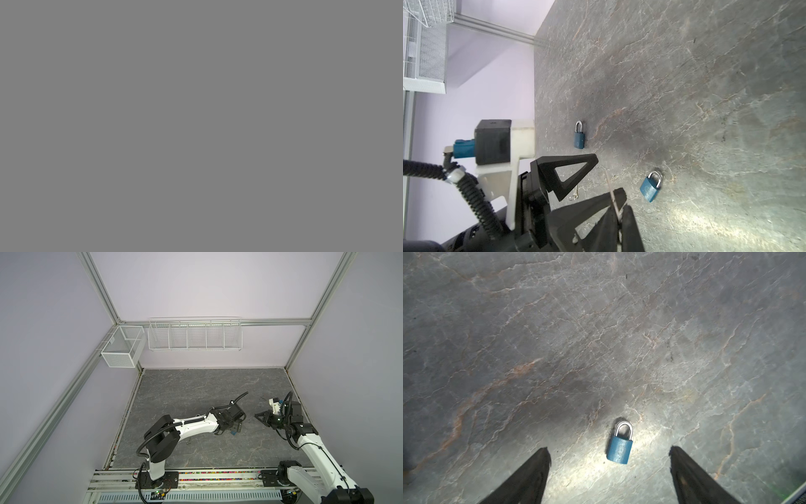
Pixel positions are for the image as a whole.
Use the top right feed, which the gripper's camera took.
the point at 462,43 camera depth: 73.1 centimeters
depth at the point at 627,220: 8.0 centimeters
lens-to-point at 726,187 distance: 17.8 centimeters
straight-line distance the point at 462,43 to the point at 627,220: 93.7 centimeters
camera depth of the point at 464,66: 72.9 centimeters
depth gap the point at 429,223 vs the point at 638,183: 36.5 centimeters
